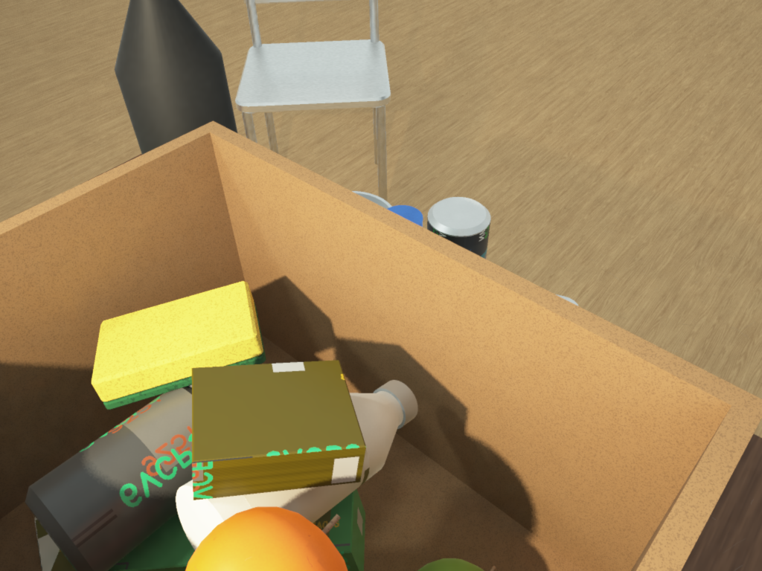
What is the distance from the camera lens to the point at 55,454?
1.602 ft

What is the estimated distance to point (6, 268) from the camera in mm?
391

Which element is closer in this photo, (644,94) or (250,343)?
(250,343)

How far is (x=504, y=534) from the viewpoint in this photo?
45.8cm

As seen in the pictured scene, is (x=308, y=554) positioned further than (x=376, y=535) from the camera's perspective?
No

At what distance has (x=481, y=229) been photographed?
1.685 ft

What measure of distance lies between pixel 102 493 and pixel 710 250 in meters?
2.00

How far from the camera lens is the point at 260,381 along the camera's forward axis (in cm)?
34.3

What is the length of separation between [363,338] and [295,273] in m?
0.08

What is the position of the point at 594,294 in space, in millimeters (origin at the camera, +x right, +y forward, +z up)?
(618, 1813, -27)

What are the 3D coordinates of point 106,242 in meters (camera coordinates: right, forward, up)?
(-0.192, 0.437, 0.030)

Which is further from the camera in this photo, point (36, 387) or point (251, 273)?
point (251, 273)

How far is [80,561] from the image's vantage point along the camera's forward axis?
33.9 centimetres

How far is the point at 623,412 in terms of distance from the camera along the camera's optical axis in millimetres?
326

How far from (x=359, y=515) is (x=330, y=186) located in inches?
8.26

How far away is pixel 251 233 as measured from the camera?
1.655 ft

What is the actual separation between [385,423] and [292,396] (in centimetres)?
7.4
